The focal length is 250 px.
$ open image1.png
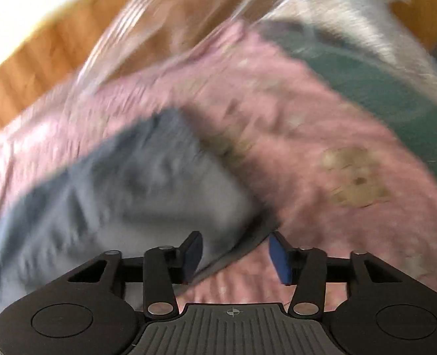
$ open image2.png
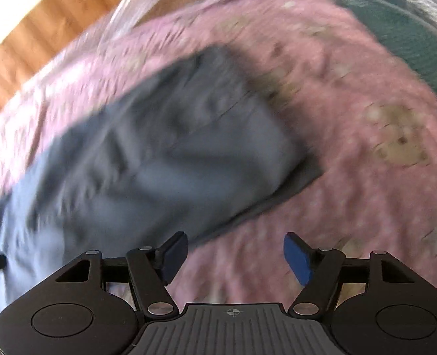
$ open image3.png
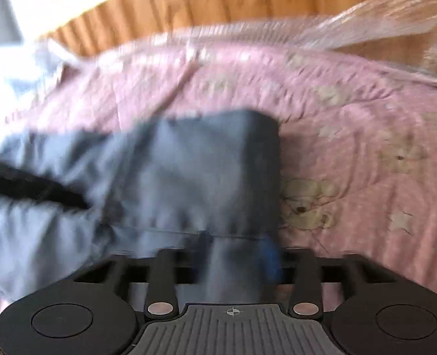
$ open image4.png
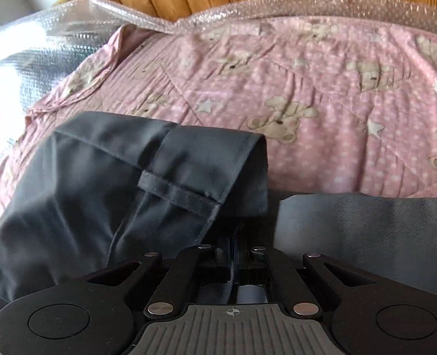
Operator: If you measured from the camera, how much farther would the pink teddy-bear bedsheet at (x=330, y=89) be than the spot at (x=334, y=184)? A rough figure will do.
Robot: About 5 centimeters
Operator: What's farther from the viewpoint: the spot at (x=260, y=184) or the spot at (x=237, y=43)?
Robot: The spot at (x=237, y=43)
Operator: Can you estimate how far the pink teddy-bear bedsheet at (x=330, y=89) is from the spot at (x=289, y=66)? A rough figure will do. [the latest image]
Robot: About 6 centimeters
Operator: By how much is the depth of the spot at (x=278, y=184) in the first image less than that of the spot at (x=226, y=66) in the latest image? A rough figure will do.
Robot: 8 centimeters
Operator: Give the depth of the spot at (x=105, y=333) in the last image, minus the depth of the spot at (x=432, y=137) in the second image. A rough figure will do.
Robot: -10 centimeters
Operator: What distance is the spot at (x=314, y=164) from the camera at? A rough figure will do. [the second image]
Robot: About 18 centimeters
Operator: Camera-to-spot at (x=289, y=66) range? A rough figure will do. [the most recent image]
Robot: About 24 centimeters
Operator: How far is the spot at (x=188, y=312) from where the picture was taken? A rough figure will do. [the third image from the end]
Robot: About 6 centimeters
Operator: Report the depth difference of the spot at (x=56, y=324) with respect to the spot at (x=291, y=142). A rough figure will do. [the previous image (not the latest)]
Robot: About -21 centimeters
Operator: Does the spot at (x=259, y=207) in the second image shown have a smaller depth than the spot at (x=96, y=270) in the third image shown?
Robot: Nope
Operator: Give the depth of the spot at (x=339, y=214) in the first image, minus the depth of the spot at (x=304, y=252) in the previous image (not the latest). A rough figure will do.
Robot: 8 centimeters
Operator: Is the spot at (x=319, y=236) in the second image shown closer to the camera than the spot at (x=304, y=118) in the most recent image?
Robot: Yep
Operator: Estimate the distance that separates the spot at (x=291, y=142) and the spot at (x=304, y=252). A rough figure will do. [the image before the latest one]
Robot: About 18 centimeters
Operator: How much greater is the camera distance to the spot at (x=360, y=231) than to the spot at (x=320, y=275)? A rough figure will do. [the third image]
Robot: About 9 centimeters
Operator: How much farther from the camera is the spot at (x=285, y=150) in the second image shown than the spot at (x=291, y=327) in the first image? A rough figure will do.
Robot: 13 centimeters
